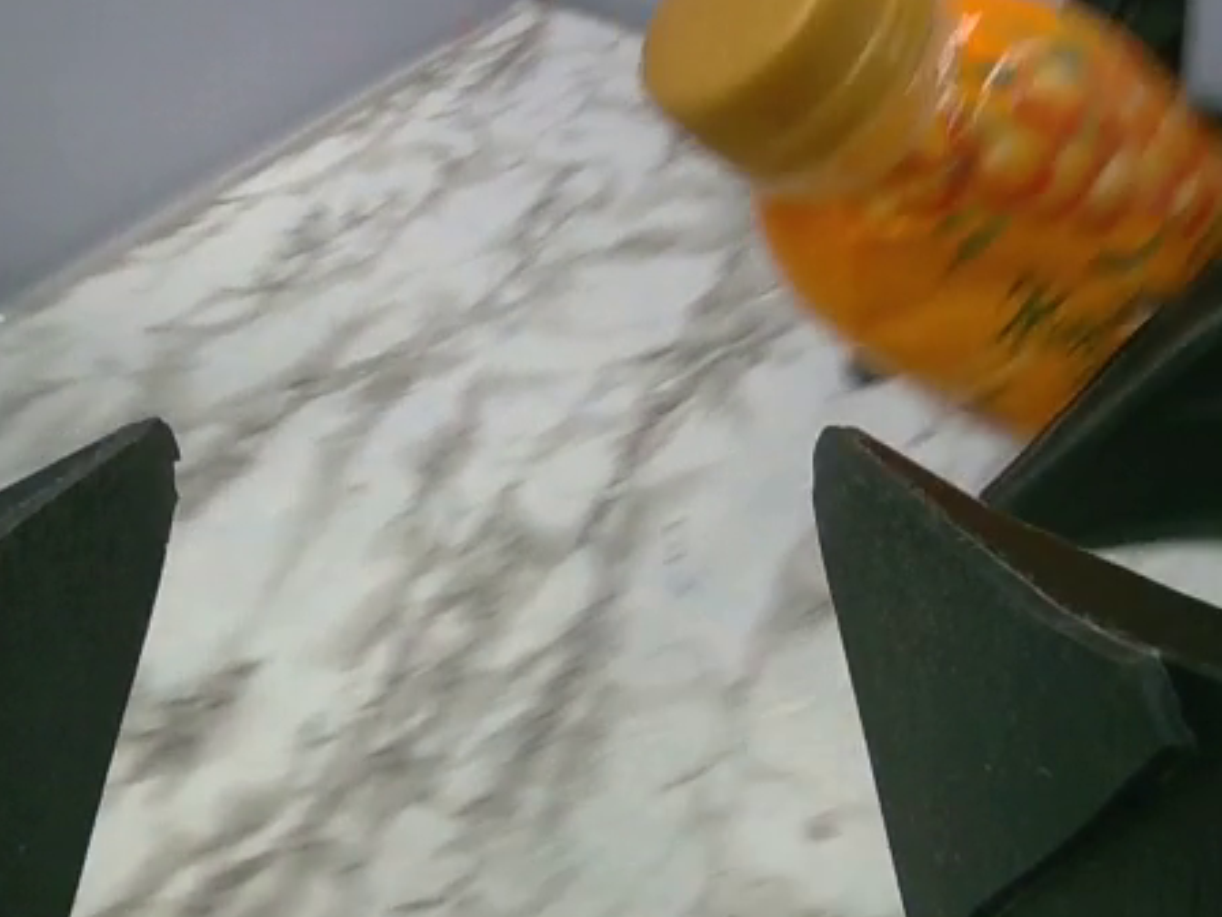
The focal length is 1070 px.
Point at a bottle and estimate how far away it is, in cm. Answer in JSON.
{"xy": [983, 178], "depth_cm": 14.9}
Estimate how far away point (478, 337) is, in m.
0.643
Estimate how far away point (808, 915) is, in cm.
40.0
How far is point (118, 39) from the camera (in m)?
0.699
